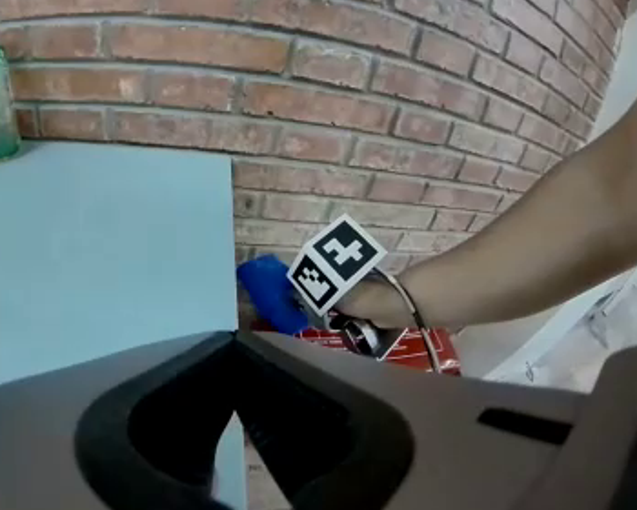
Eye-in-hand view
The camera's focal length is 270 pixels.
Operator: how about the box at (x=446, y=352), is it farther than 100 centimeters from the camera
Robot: nope
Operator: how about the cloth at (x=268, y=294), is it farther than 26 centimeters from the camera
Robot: yep
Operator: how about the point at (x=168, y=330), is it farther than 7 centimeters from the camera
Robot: yep
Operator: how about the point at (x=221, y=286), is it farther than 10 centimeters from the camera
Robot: yep
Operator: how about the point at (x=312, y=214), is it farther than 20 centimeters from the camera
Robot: yep
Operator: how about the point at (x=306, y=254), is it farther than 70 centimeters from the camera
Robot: nope
